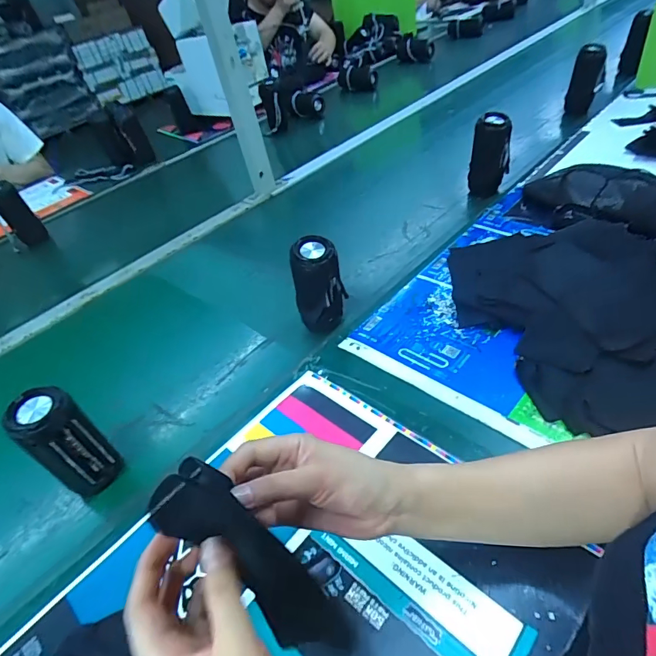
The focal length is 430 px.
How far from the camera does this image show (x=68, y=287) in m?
1.097

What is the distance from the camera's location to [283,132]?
1343 millimetres

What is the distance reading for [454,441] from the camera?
47.5 centimetres

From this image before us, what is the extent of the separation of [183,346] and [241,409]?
0.577 ft

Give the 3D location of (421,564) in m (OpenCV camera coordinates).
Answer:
(0.085, 0.214, 0.391)

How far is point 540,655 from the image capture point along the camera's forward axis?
0.329 metres

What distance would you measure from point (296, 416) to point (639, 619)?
0.375 metres

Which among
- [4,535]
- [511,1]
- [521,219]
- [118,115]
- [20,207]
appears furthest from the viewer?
[511,1]

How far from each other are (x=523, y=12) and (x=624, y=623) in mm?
2264

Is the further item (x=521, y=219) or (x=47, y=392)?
(x=521, y=219)

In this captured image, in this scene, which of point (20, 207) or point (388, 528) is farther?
point (20, 207)

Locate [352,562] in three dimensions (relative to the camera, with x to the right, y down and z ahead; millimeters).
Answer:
(23, 218, 402)

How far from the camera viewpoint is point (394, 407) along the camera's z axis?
1.704ft

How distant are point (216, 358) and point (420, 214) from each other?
19.25 inches

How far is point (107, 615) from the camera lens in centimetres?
40.0

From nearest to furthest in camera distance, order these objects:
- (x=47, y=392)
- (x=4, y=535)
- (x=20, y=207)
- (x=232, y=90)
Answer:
(x=47, y=392) < (x=4, y=535) < (x=232, y=90) < (x=20, y=207)

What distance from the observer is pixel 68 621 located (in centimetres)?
40.3

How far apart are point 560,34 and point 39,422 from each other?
1.942 meters

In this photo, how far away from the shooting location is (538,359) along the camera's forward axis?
0.525 metres

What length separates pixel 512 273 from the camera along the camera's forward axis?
1.924ft

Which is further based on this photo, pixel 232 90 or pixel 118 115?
pixel 118 115

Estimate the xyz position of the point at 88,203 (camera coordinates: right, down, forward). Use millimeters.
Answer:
(-624, -325, 1122)

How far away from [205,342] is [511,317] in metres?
0.451
